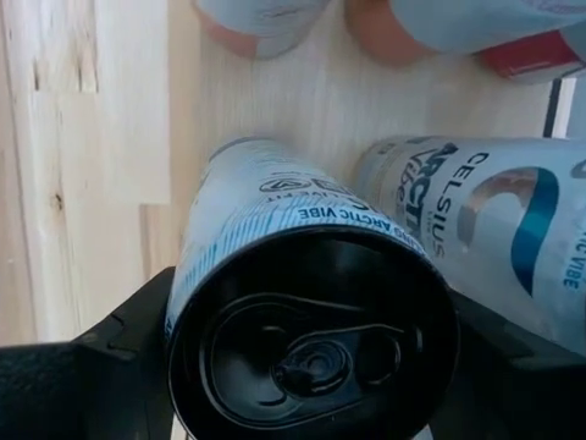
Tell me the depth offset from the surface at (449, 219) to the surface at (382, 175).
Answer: 60 millimeters
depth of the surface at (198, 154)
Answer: 255 millimeters
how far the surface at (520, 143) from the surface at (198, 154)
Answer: 189 millimeters
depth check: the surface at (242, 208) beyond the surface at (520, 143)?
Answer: no
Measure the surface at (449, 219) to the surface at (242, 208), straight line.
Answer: 72 millimeters
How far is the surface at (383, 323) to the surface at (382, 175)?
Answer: 121 millimeters
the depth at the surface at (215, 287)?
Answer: 65 millimeters
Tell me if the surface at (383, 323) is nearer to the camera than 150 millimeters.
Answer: yes
